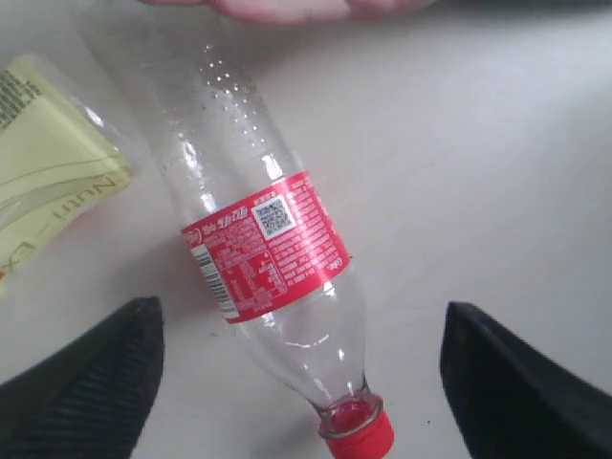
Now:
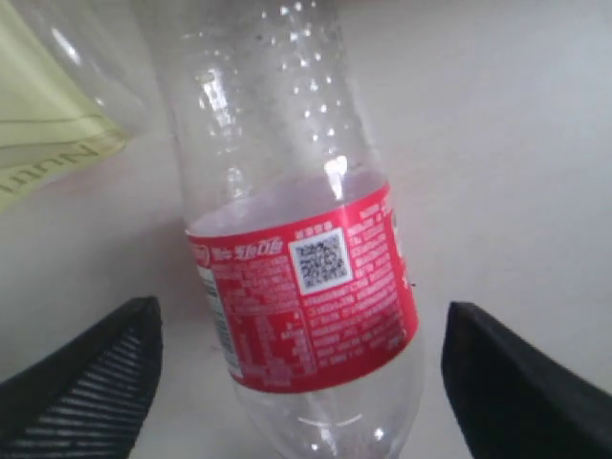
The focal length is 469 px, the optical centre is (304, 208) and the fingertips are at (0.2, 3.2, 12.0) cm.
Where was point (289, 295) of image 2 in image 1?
[258, 242]
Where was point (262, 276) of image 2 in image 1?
[238, 234]
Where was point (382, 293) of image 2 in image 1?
[318, 233]
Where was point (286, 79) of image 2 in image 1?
[228, 115]
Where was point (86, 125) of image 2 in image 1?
[109, 163]
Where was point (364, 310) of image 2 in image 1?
[309, 244]
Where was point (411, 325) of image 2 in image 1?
[344, 257]
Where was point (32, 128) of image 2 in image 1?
[76, 167]
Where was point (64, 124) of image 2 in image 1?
[95, 163]
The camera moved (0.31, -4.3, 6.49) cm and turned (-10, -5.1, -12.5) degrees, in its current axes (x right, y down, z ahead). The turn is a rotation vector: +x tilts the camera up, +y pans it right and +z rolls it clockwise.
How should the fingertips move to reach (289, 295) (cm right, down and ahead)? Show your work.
Same point in image 1: (258, 242)
Lens distortion: small
Without the rotation = (258, 242) rotated by (10, 5.1, 12.5) degrees = (302, 154)
Disparity in y = 154 − 295 = -141 px
Pixels from centre = 154 − 208 = -54 px
Depth = (focal length × move down − pixels from centre × move ahead) / disparity = (469 × (-4.3) − (-54) × 6.49) / (-141) = (-2016.7 − (-350.46)) / (-141) = -1666.24 / (-141) = 11.8 cm
Right of the camera = (x − centre x) × depth / focal length = (289 − 304) × 11.8 / 469 = -0.4 cm
Down from the camera = (y − centre y) × depth / focal length = (295 − 208) × 11.8 / 469 = 2.2 cm
From the fingertips = (right, down, depth) − fingertips = (-0.4, 2.2, 11.8) − (0.2, 3.2, 12.0) = (-0.6, -1.0, -0.2) cm
Would closing now pinch that exact spot? maybe
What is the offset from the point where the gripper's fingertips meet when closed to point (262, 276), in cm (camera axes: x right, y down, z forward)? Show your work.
Same point in image 1: (238, 234)
Lens distortion: small
Without the rotation = (238, 234) rotated by (10, 5.1, 12.5) degrees = (284, 142)
Disparity in y = 142 − 276 = -134 px
Pixels from centre = 142 − 208 = -66 px
Depth = (focal length × move down − pixels from centre × move ahead) / disparity = (469 × (-4.3) − (-66) × 6.49) / (-134) = (-2016.7 − (-428.34)) / (-134) = -1588.36 / (-134) = 11.9 cm
Right of the camera = (x − centre x) × depth / focal length = (262 − 304) × 11.9 / 469 = -1.1 cm
Down from the camera = (y − centre y) × depth / focal length = (276 − 208) × 11.9 / 469 = 1.7 cm
From the fingertips = (right, down, depth) − fingertips = (-1.1, 1.7, 11.9) − (0.2, 3.2, 12.0) = (-1.3, -1.5, -0.1) cm
Would closing now pinch that exact spot? maybe
